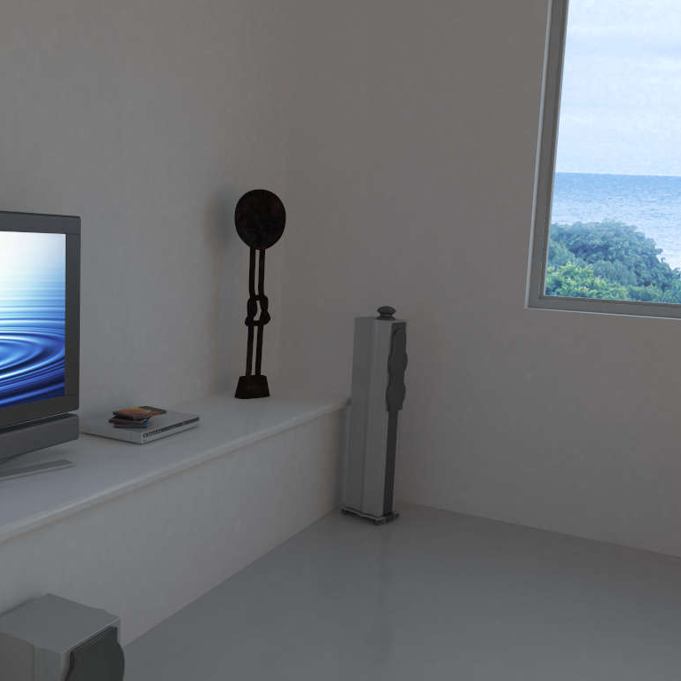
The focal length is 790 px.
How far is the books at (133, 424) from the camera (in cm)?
339.7
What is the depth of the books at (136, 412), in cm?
343.6
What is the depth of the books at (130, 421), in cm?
339.6
